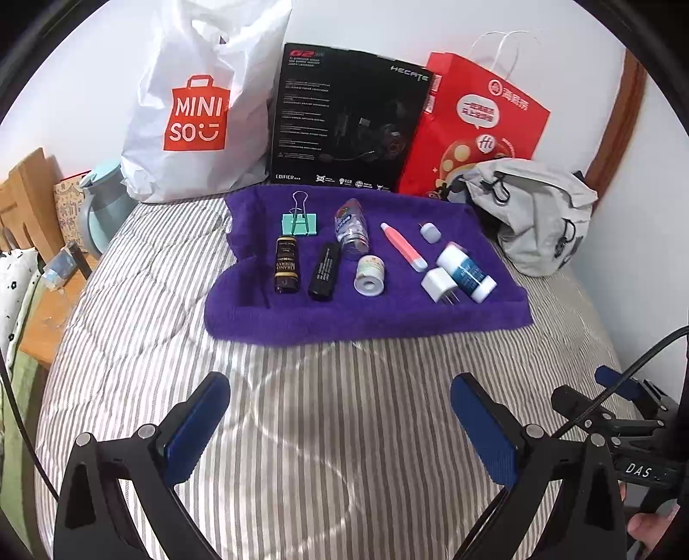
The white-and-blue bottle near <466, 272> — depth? Relative to the camera, the white-and-blue bottle near <466, 272> sits at a depth of 28.5 cm.
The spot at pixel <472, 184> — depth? Relative to the camera, the spot at pixel <472, 184> sits at a depth of 34.3 cm.
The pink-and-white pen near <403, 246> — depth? Relative to the camera, the pink-and-white pen near <403, 246> sits at a depth of 31.9 cm.
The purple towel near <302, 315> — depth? Relative to the camera, the purple towel near <302, 315> sits at a depth of 20.7 cm.
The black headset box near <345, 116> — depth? Relative to the camera, the black headset box near <345, 116> sits at a depth of 31.0 cm.
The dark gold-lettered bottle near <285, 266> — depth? Relative to the camera, the dark gold-lettered bottle near <285, 266> sits at a depth of 26.5 cm.
